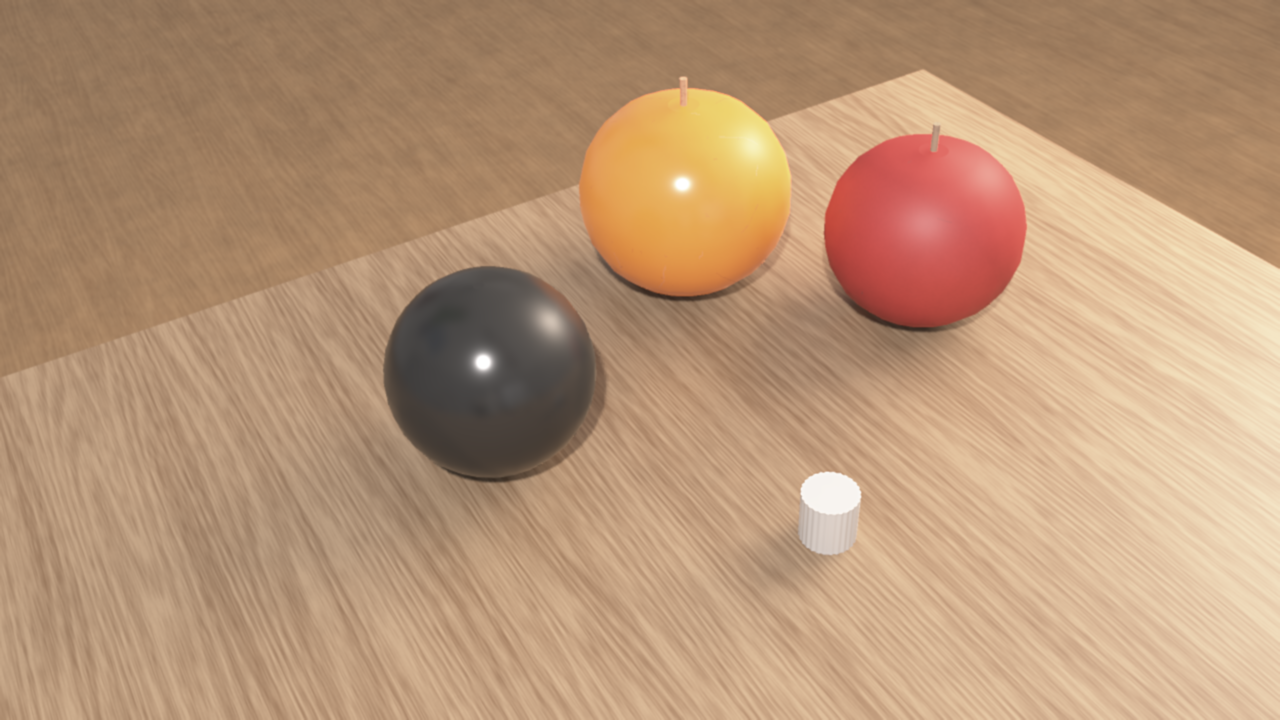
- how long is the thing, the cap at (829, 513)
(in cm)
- 2.4 cm.
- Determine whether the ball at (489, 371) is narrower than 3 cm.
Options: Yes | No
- No
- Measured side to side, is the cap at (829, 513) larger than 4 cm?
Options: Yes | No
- No
